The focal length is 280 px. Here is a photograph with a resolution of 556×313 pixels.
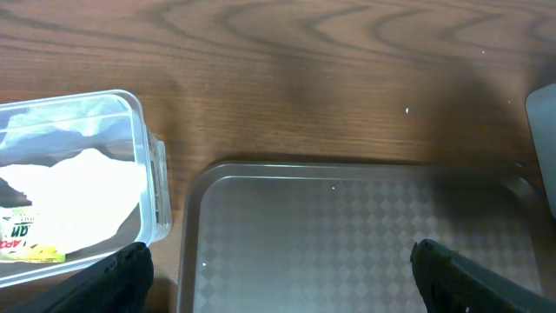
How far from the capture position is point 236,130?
1.088ft

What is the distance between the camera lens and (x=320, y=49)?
37.0 cm

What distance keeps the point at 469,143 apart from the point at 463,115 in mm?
39

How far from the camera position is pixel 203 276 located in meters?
0.29

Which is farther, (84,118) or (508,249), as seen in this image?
(508,249)

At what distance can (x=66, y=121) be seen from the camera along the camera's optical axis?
24.8 cm

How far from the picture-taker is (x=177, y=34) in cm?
35.7

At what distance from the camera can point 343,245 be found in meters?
0.31

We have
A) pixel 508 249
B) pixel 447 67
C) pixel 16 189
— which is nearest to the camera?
pixel 16 189

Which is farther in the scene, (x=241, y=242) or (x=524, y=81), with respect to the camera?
(x=524, y=81)

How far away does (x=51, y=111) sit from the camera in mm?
231

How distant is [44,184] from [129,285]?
0.27m

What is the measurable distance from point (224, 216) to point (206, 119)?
114mm

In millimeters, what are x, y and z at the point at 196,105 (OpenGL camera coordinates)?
(-99, 61, -335)

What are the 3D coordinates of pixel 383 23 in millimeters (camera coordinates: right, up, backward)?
(143, 184, -389)

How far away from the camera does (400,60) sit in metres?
0.38

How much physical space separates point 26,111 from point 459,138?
0.45 metres
